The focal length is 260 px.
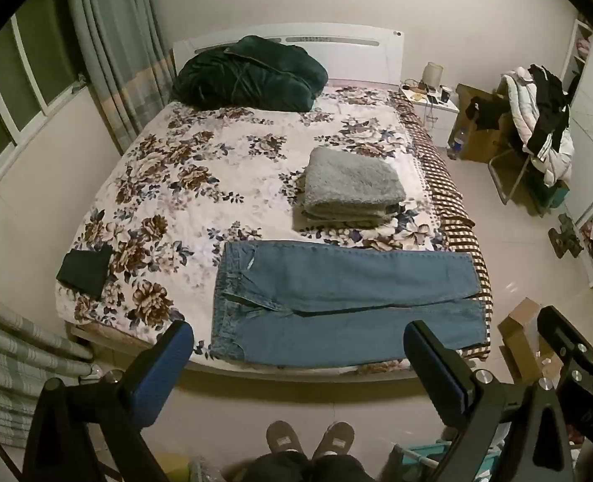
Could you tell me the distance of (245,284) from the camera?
2.976 ft

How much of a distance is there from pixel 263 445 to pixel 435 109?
286.0 cm

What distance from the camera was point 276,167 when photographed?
51.19 inches

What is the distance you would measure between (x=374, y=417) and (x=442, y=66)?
3010mm

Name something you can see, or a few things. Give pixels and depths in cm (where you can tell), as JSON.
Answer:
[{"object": "floral bed", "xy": [162, 180], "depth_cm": 127.7}, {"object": "fluffy grey folded blanket", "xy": [352, 184]}]

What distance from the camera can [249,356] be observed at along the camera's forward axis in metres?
0.748

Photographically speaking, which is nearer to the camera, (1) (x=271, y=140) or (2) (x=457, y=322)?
(2) (x=457, y=322)

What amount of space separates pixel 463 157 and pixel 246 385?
292.0 cm

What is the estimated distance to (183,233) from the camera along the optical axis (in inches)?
42.07

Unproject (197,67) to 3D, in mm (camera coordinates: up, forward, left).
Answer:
(1542, 1763, 875)

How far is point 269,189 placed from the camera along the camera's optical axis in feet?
3.975

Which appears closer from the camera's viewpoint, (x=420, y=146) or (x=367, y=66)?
(x=420, y=146)

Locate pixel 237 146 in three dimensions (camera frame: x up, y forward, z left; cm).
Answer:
(55.9, 141.0, 34.5)

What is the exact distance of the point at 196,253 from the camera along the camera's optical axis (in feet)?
3.309

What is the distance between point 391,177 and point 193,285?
923mm

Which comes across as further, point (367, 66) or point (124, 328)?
point (367, 66)

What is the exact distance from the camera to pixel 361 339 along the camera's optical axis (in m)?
0.779

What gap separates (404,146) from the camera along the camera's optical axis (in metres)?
1.412
